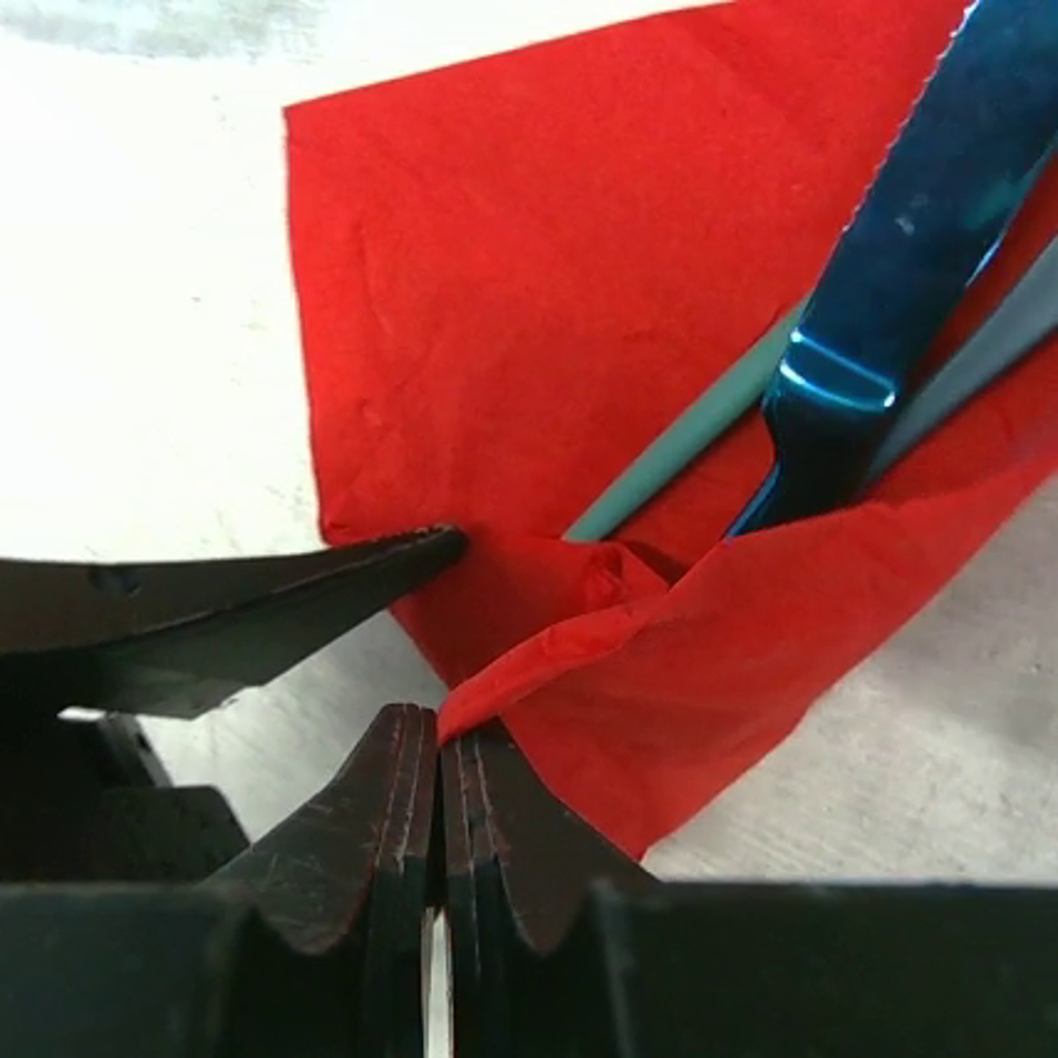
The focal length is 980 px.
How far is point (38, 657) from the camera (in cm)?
15.5
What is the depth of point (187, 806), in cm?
20.7
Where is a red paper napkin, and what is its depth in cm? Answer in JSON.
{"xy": [551, 234], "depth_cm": 19.3}
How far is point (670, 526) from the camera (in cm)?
19.4
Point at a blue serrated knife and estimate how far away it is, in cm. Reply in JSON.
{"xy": [984, 125], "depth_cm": 13.7}
